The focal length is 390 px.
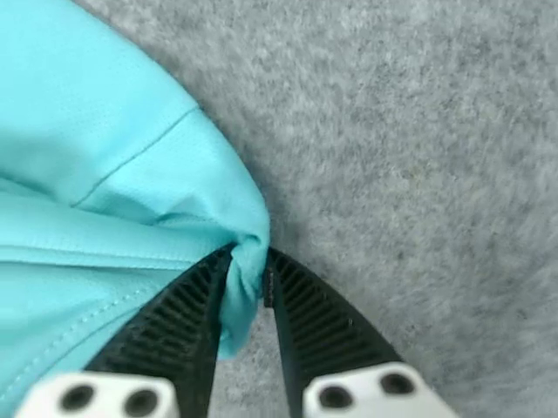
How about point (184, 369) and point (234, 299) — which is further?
point (234, 299)

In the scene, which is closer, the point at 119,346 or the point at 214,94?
the point at 119,346

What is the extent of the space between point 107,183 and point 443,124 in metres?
0.106

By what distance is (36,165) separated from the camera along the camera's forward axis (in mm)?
121

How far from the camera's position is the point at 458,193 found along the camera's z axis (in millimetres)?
130

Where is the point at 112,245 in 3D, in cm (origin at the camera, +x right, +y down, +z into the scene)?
(-4.9, 1.3, 12.1)

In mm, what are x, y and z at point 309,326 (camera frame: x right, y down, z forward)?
(8, 30, 96)

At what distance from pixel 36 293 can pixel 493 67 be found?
0.518 ft

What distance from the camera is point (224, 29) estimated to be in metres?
0.116

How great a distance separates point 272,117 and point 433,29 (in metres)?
0.055

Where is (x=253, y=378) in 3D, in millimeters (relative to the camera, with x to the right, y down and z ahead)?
(-7, 62, 141)

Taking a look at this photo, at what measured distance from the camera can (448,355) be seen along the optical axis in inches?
5.56

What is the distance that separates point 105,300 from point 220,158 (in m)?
0.059

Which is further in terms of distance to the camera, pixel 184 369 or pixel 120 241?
pixel 120 241

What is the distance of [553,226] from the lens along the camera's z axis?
13.4cm

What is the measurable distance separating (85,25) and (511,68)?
0.127 meters

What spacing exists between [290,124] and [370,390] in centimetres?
7.8

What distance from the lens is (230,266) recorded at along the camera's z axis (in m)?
0.122

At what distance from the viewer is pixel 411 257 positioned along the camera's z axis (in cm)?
13.4

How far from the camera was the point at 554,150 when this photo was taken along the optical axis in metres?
0.129

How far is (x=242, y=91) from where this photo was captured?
120 mm
